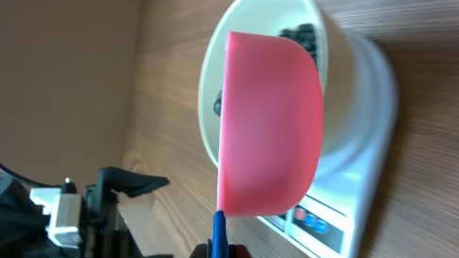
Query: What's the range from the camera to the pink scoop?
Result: approximately 0.108 meters
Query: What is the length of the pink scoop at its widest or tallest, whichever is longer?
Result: approximately 0.068 meters
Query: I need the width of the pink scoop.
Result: approximately 0.038 meters
